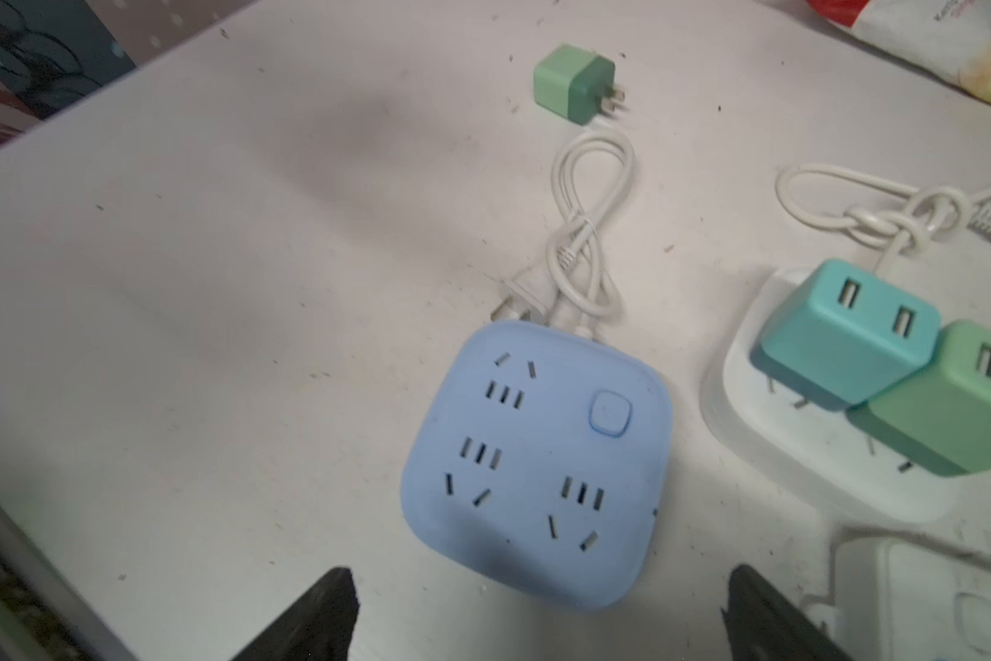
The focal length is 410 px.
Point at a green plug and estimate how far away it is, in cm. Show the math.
Position in the image: (573, 76)
Endpoints: (538, 64), (615, 103)
Size in pixels = √((615 − 538)² + (103 − 64)²) = 86 px
True size ≈ 6.1 cm
Depth = focal length × true size / size in pixels = 410 × 6.1 / 86 = 29.1 cm
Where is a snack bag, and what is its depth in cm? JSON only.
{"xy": [954, 33], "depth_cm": 29.3}
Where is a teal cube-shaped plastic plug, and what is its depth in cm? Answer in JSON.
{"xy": [850, 334], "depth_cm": 13.4}
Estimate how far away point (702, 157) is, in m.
0.281
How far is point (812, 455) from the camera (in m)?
0.161
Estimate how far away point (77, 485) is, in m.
0.183
